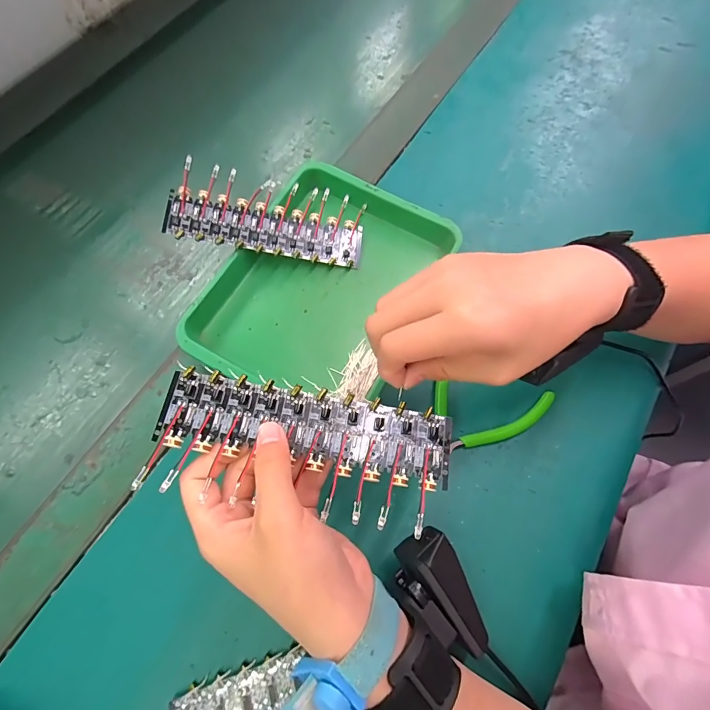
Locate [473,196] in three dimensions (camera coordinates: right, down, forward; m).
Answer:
(0.116, -0.156, 0.394)

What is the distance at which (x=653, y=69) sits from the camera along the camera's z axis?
461 mm

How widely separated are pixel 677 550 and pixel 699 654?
2.30 inches

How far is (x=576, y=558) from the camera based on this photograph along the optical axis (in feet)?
0.929

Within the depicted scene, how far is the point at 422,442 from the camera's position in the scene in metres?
0.230

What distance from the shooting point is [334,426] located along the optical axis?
22.9 centimetres

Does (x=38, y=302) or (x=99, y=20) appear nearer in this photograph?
(x=38, y=302)

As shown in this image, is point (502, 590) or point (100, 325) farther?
point (100, 325)

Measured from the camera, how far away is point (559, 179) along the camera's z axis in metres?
0.405

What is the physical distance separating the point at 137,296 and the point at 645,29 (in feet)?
2.161

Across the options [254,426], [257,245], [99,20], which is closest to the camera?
[254,426]

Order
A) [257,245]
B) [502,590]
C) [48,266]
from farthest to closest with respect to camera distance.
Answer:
[48,266]
[257,245]
[502,590]

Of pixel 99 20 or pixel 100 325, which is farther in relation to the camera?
pixel 99 20

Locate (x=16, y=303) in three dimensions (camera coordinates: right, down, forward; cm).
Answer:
(-31.4, -4.7, 37.2)

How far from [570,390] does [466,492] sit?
0.121 m

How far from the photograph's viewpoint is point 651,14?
0.497 m

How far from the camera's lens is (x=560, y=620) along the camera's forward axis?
26.9 centimetres

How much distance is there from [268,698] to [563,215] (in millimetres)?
452

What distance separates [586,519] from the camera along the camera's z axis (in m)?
0.290

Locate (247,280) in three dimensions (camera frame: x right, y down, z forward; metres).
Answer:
(-0.094, -0.065, 0.350)

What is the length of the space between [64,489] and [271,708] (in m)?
0.202

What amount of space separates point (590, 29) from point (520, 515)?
57.3cm

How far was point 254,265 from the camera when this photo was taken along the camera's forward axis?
35.4 cm
